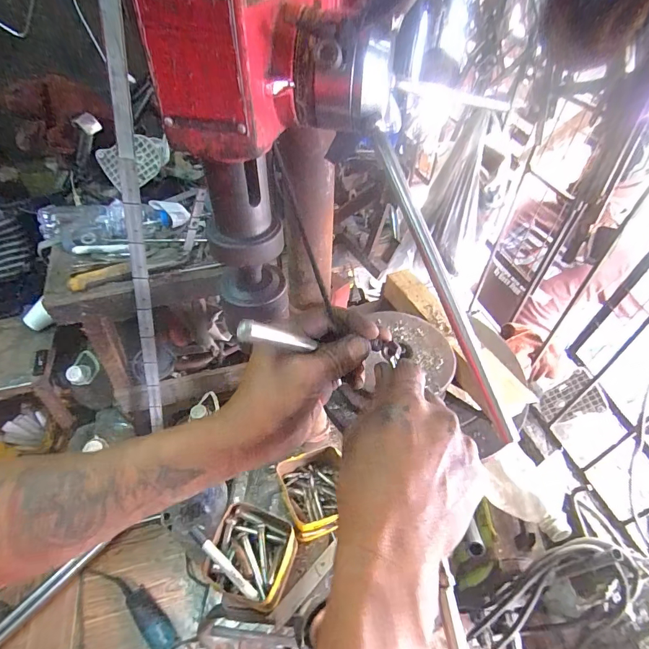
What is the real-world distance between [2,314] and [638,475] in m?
1.564

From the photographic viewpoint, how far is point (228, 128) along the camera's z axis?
0.683ft

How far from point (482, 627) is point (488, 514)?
22.1 centimetres

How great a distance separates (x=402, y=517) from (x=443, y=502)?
0.026 metres

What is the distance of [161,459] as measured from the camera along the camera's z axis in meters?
0.268

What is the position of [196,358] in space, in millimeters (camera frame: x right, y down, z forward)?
(-335, 88, 1052)

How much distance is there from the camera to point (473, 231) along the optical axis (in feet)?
2.836

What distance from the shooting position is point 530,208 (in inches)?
50.53

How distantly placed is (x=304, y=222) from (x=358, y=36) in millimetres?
274

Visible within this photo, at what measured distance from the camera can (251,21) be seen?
0.183 meters

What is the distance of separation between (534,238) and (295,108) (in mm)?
1327

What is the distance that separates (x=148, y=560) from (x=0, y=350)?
683 mm

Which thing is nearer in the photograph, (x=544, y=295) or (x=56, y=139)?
(x=56, y=139)

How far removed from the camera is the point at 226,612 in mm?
665

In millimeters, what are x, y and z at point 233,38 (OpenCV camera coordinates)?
(-40, -128, 180)

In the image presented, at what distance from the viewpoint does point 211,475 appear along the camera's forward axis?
0.277 metres

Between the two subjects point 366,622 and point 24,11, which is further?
point 24,11

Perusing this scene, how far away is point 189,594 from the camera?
1.071 m

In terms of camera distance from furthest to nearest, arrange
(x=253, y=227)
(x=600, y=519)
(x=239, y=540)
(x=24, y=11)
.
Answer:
(x=24, y=11) > (x=600, y=519) > (x=239, y=540) > (x=253, y=227)

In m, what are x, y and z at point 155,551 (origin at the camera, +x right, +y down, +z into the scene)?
(-0.473, 0.634, 1.129)

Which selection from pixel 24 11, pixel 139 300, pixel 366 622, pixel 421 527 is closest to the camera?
pixel 366 622

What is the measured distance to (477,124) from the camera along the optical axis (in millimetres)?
795
